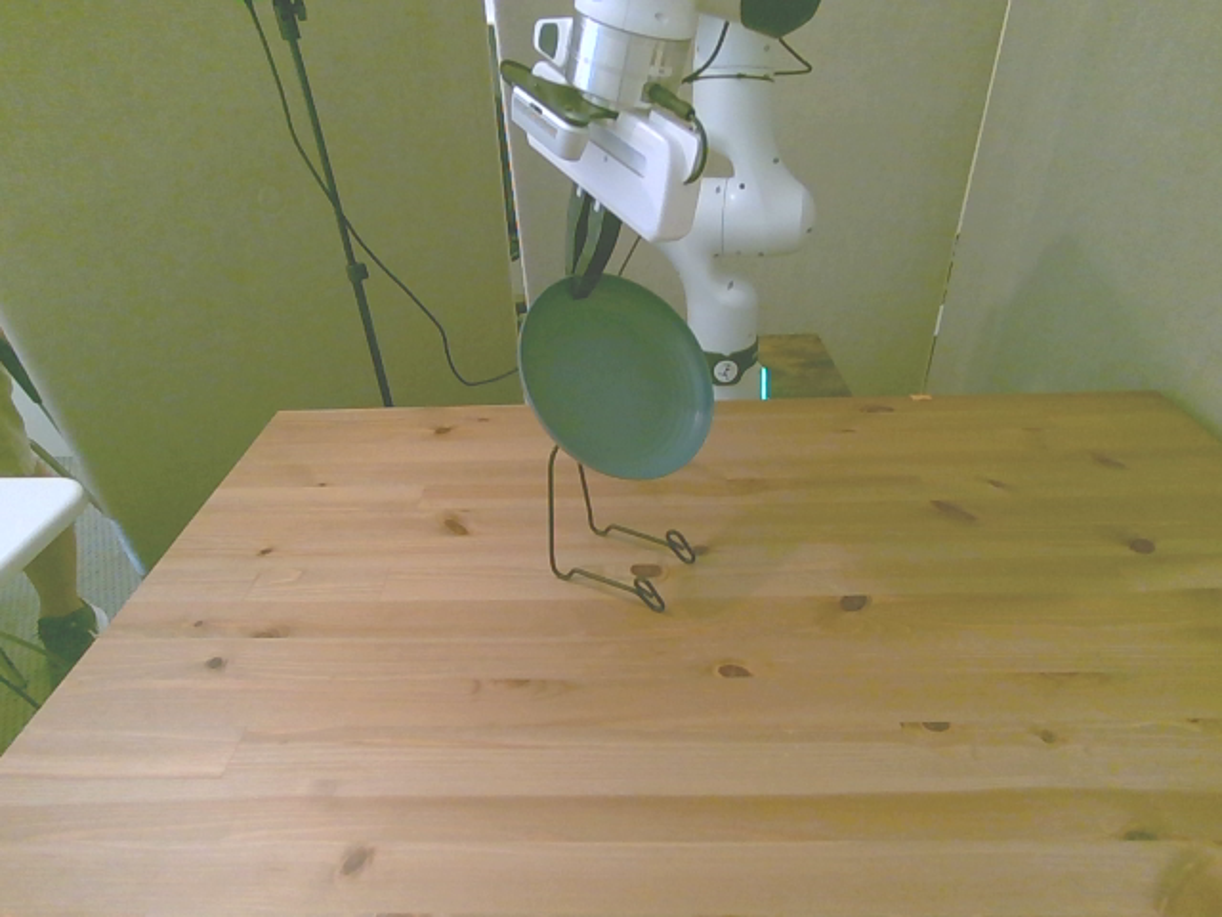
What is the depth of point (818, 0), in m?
0.561
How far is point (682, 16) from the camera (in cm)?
51.2
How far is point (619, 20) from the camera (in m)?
0.503
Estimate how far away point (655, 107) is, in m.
0.539
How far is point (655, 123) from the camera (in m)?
0.532
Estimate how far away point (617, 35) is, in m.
0.508
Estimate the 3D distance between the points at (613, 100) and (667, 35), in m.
0.054
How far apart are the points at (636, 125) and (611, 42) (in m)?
0.054
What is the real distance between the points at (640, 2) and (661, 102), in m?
0.062
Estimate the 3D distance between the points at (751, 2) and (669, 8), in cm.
9.2
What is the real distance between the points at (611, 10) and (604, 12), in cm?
0.6
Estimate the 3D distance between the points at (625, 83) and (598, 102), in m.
0.032
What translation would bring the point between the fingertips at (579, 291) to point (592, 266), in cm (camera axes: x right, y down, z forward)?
1.3, -1.5, -2.9
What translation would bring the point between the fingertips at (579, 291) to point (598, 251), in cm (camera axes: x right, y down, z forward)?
1.8, -2.5, -4.1
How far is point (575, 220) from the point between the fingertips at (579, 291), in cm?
6.6
